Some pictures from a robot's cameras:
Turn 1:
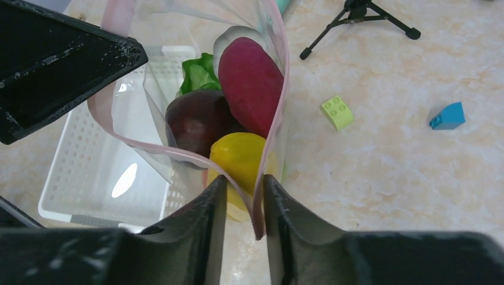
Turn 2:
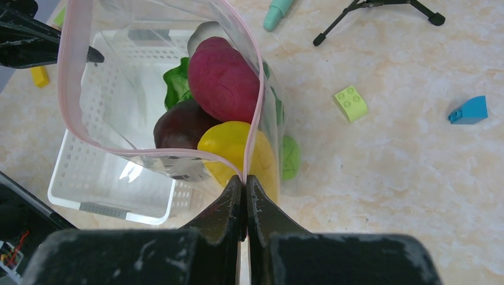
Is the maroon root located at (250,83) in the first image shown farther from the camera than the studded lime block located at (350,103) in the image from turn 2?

no

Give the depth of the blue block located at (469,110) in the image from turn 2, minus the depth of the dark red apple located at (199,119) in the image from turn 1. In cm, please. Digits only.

15.4

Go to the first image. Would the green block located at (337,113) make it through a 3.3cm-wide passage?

no

